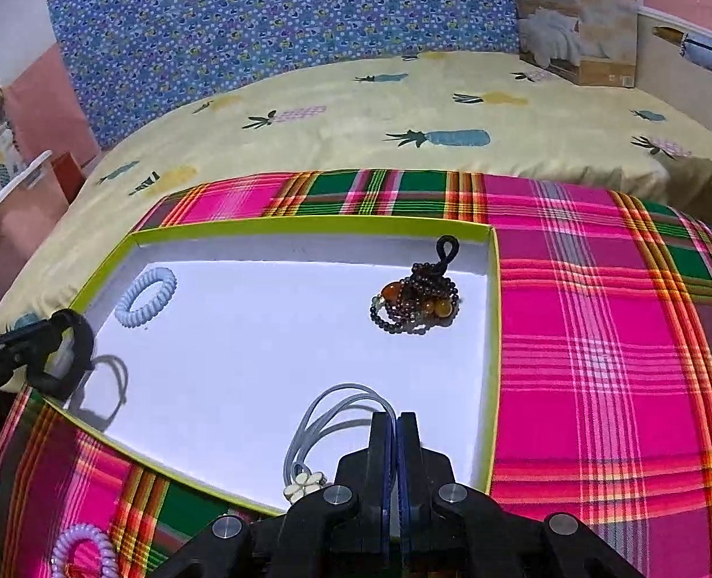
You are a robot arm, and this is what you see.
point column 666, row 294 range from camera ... 15.7 cm
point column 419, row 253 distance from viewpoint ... 19.6 cm
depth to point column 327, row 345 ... 17.4 cm
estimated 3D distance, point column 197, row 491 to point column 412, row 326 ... 13.1 cm
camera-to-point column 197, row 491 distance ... 13.0 cm
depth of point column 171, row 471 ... 13.1 cm
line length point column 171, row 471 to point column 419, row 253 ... 17.1 cm
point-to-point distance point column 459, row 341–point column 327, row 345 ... 6.4 cm
